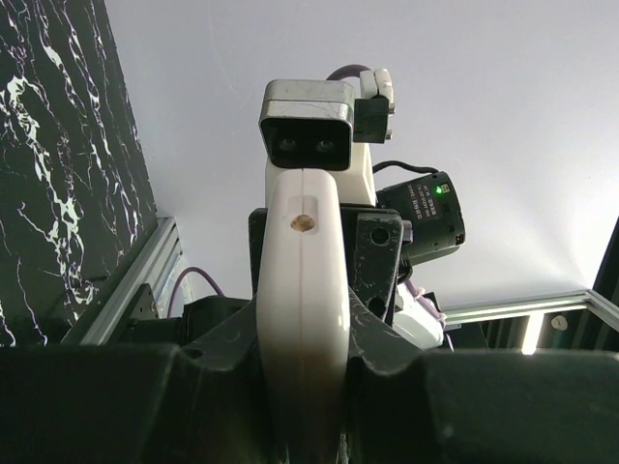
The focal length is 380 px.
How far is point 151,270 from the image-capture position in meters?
0.569

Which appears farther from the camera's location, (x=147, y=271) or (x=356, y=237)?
(x=147, y=271)

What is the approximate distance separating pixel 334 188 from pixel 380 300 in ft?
0.307

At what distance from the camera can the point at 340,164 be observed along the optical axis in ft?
0.617

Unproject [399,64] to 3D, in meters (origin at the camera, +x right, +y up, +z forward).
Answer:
(0.150, 0.288, 0.630)

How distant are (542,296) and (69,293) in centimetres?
95.1

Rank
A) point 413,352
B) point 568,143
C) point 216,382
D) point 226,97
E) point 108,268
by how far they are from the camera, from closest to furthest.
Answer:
1. point 216,382
2. point 413,352
3. point 108,268
4. point 226,97
5. point 568,143

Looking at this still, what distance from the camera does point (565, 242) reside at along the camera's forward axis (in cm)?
82.5

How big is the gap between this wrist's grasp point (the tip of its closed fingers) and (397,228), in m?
0.054

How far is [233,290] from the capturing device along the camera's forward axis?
0.802 meters

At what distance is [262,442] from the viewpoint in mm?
80

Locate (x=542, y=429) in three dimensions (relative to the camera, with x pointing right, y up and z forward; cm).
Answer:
(1.9, -1.6, 3.0)

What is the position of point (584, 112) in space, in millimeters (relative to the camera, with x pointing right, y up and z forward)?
(510, 229, 695)

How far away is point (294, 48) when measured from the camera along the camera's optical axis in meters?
0.605

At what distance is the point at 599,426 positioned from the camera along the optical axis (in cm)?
3.0

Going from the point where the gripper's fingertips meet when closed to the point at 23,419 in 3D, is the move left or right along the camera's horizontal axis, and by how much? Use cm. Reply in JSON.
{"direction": "left", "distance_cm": 2.1}

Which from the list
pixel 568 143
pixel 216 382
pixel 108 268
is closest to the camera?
pixel 216 382

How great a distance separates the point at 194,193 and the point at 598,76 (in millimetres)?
757

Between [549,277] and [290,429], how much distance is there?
0.968 m

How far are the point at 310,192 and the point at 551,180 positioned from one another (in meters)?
0.828

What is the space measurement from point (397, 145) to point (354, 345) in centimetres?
65.6

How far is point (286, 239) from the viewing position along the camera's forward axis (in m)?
0.079

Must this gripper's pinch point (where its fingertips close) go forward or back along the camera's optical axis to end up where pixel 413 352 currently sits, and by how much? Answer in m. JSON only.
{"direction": "back", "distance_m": 0.072}

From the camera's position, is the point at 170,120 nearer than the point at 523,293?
Yes

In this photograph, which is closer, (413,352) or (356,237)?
(413,352)

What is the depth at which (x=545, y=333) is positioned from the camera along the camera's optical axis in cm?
262.6

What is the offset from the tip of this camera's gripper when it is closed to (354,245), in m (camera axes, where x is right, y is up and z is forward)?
(0.023, 0.015, 0.031)
